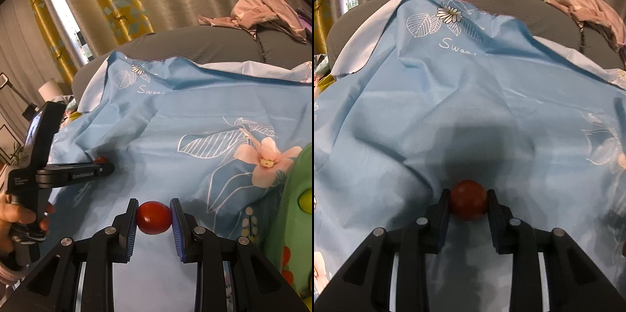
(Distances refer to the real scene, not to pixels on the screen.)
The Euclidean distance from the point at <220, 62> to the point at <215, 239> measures 44 cm.
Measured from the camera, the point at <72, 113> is 64 cm away.
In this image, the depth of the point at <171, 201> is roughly 12 cm.
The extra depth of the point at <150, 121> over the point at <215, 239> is 24 cm.
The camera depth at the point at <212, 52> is 33 cm.
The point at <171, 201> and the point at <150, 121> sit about 22 cm from each other.
